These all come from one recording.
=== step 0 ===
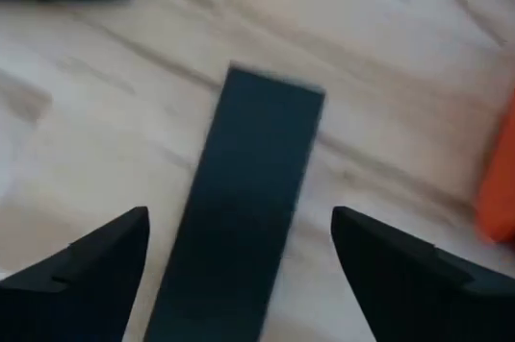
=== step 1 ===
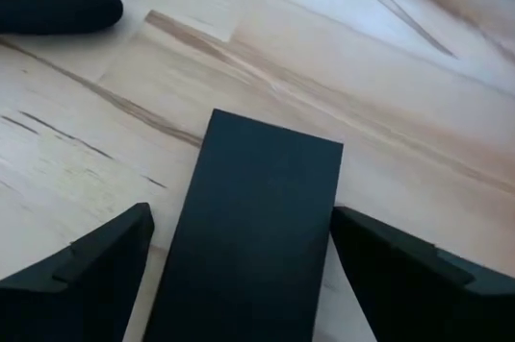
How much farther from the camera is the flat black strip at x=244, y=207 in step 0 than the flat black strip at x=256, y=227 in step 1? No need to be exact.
5cm

